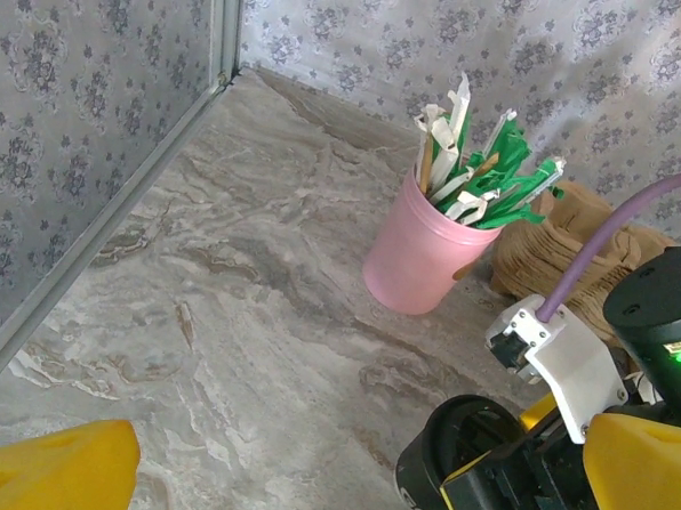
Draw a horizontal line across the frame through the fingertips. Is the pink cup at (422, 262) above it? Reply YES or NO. YES.
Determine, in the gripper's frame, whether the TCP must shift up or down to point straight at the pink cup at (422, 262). Down.
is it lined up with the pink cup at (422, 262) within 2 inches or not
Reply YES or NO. NO.
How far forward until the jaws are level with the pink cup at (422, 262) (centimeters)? 34.2 centimeters.
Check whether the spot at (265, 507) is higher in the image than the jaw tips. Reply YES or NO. NO.
